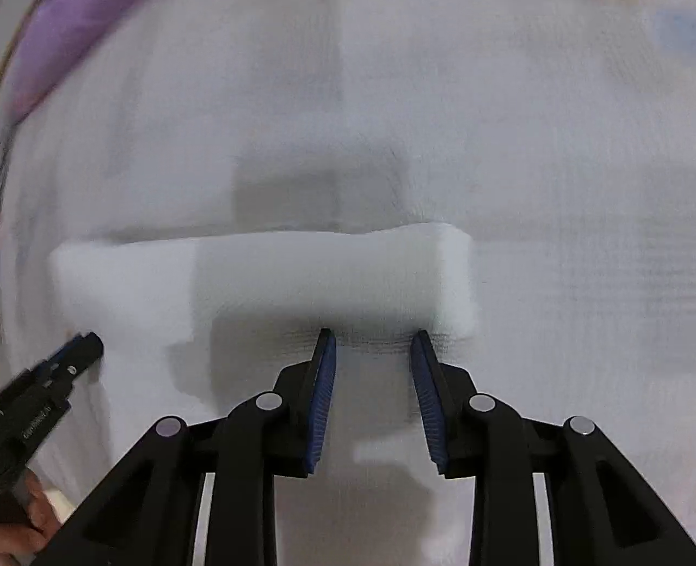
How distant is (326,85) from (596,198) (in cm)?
14.8

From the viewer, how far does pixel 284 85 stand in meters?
0.167

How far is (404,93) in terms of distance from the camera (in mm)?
145

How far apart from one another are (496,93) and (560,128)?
3.6cm

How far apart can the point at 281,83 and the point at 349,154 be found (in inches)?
2.68

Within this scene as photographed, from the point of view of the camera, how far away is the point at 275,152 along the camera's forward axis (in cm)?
16.8

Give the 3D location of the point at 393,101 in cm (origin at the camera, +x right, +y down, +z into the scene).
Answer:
(2.1, -8.9, 14.7)

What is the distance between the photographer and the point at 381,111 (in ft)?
0.489

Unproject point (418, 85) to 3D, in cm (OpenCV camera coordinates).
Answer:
(3.4, -9.7, 14.3)

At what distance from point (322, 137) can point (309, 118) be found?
0.048ft

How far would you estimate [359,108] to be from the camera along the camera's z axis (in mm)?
152

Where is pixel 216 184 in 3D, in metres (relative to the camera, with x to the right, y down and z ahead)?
(-0.077, -0.056, 0.180)

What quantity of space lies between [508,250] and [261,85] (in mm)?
165

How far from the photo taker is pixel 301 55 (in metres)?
0.164

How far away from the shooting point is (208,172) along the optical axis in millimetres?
182

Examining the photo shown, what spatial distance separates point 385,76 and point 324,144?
48 mm

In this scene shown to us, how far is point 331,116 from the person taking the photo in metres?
0.158

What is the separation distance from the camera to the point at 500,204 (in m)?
0.133
